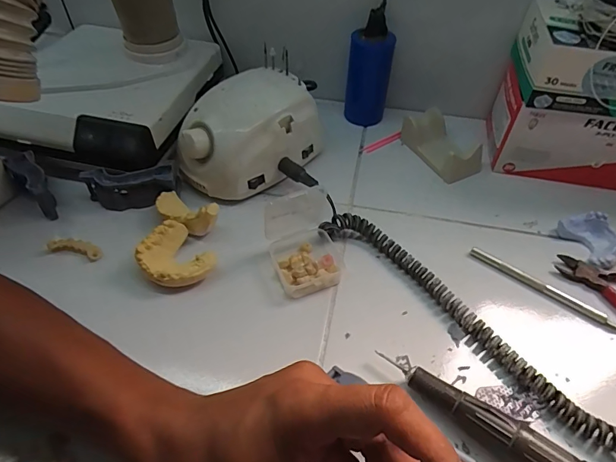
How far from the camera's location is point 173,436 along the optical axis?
223 millimetres

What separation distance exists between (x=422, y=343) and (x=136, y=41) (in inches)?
15.36

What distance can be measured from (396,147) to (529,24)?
17.5 centimetres

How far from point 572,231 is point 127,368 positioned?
1.294ft

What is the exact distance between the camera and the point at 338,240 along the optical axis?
0.396 metres

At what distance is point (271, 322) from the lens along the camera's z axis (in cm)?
34.9

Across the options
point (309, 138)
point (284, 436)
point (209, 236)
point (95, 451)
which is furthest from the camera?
point (309, 138)

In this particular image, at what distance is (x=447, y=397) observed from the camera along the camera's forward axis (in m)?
0.282

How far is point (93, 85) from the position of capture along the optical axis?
1.380 ft

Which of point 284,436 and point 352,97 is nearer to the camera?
point 284,436

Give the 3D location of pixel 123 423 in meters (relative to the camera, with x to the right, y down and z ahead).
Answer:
(-0.101, 0.105, 0.230)

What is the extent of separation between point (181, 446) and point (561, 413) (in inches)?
9.87

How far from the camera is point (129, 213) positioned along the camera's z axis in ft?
1.342

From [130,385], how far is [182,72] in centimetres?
32.7

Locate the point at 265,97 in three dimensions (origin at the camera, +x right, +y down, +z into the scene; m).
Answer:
(-0.041, -0.131, 0.409)

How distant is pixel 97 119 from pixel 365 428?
356 mm

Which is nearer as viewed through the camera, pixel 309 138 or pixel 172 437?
pixel 172 437

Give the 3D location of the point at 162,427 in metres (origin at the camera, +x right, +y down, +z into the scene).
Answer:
(-0.078, 0.106, 0.227)

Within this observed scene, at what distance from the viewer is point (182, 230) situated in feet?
1.230

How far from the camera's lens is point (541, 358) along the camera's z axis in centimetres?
32.1

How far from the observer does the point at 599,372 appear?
31.4 centimetres

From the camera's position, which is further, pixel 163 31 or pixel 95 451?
pixel 163 31

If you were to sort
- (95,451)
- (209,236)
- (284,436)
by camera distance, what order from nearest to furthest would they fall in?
1. (284,436)
2. (95,451)
3. (209,236)
